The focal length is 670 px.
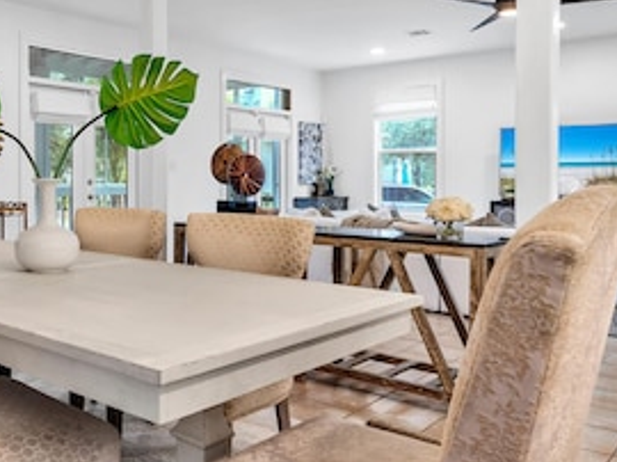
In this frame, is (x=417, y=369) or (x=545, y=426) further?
(x=417, y=369)

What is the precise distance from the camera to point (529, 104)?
3008mm

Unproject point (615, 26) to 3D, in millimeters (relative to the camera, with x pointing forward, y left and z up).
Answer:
(7737, -3069, 2172)

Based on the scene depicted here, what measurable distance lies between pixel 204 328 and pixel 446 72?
8403mm

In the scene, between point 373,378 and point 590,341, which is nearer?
point 590,341

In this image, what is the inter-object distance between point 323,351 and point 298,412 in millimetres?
1650

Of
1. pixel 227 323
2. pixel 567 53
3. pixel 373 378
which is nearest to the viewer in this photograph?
pixel 227 323

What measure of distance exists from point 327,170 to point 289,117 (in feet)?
3.52

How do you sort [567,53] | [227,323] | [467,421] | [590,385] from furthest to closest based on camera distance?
[567,53] > [227,323] > [590,385] > [467,421]

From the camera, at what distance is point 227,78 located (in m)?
8.22

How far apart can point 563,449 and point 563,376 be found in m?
0.20

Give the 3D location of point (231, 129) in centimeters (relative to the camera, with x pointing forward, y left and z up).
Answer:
(840, 101, 130)

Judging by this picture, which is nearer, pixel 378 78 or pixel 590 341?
pixel 590 341

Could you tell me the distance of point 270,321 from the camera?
1521 mm

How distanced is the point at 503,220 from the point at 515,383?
218 inches

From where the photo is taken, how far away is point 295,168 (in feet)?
31.4

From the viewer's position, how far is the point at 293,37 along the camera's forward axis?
25.1ft

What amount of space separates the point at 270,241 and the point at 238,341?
112 cm

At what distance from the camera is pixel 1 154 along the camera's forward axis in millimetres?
5385

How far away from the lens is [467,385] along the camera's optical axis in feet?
3.20

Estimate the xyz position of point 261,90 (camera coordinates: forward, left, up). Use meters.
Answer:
(9.00, 0.68, 1.92)

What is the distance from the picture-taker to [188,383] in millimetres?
1214

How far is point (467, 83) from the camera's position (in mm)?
9156
